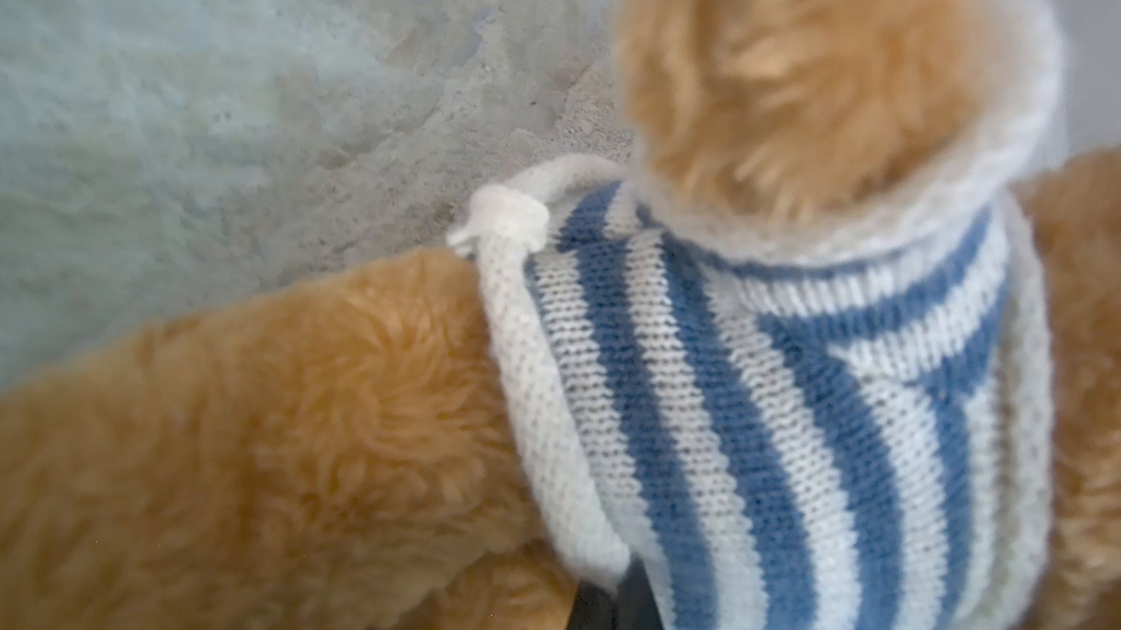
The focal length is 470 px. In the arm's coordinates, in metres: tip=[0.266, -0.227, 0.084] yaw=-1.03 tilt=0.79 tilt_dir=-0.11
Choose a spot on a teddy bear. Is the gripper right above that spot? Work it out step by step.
Teddy bear: pixel (919, 398)
Spot straight below the gripper: (487, 501)
Gap right in the picture ≈ 0.023 m
Gap up in the picture ≈ 0.035 m
Picture right, in the arm's axes = (cos(yaw), sin(yaw)) = (cos(-1.03), sin(-1.03)) = (0.515, -0.857)
Picture up, in the arm's axes = (-sin(yaw), cos(yaw)) = (0.857, 0.515)
Move = gap right * picture right + gap up * picture up = 0.023 * (0.515, -0.857) + 0.035 * (0.857, 0.515) = (0.042, -0.002) m
Goal = tip + move = (0.266, -0.227) + (0.042, -0.002) = (0.308, -0.229) m
Length of the move = sqrt(0.042^2 + (-0.002)^2) = 0.042 m
Lined up (within 0.02 m)? 0.042 >= 0.02, so no
